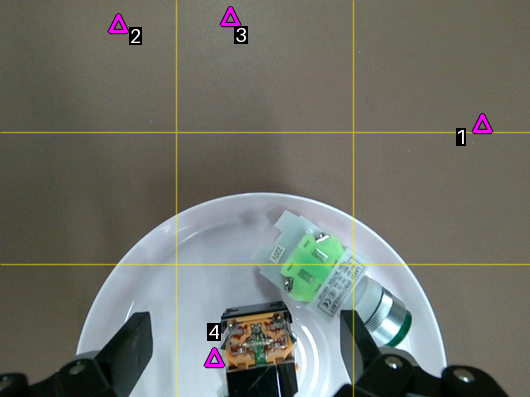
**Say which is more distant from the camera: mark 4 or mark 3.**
mark 3

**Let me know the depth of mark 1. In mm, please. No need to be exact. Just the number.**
198

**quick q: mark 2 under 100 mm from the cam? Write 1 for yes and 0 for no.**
0

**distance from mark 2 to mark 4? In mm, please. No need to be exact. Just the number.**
206

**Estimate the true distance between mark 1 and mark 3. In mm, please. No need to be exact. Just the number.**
171

